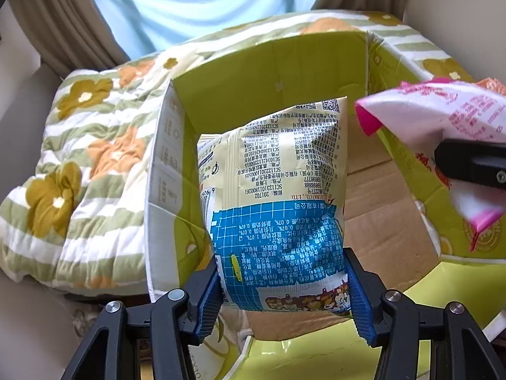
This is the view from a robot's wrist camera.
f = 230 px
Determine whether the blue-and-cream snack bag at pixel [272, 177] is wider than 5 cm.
Yes
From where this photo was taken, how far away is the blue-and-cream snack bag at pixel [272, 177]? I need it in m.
Its depth is about 0.093 m.
